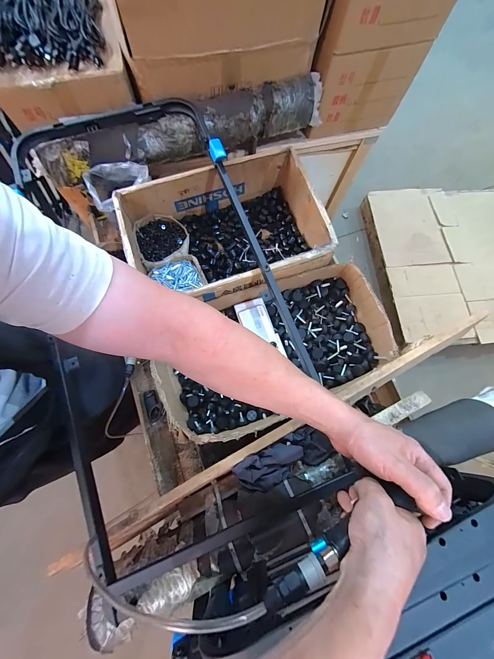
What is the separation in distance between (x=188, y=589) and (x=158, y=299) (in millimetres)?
515

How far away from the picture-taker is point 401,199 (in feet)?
5.147

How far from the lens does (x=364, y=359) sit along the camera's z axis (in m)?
0.715

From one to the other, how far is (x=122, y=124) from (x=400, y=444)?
3.208ft

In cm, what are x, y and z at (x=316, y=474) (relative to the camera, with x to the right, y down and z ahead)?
(14.1, 29.4, 52.2)

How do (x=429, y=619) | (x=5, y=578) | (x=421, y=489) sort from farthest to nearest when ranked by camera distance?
(x=5, y=578)
(x=429, y=619)
(x=421, y=489)

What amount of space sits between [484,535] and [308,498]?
0.245m

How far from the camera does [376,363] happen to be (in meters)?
0.698

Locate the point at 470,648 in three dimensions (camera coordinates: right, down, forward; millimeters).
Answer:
(268, 382, 309)

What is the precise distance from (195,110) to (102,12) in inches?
16.34

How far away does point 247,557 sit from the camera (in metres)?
0.483

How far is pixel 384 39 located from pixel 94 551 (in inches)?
53.88

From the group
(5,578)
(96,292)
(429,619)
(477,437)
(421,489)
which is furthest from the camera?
(5,578)

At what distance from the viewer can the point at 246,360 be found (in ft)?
1.036

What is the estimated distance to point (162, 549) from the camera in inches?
19.26

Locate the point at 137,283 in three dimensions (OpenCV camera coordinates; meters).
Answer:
(-0.119, -0.050, 0.279)

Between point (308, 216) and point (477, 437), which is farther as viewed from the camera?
point (308, 216)

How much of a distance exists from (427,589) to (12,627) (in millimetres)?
1731

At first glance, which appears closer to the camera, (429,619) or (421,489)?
(421,489)

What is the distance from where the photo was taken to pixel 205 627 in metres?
0.257

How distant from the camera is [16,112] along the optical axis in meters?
0.702

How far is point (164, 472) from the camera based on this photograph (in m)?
0.723
